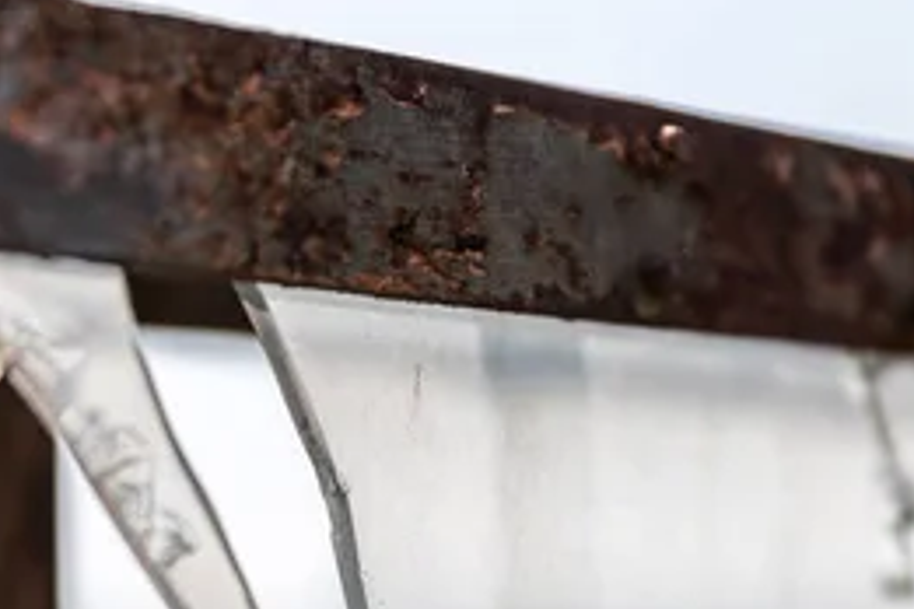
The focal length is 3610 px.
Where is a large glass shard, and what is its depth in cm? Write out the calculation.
Location: (579, 533)
Edges: (320, 470), (901, 596)
Apparent size = √((901 − 320)² + (596 − 470)²) = 595 px
Real size ≈ 8.5 cm
Depth = focal length × real size ÷ apparent size = 3610 × 8.5 ÷ 595 = 51.6 cm
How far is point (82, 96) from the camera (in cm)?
42.7
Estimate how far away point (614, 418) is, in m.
0.52
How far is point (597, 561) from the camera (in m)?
0.52
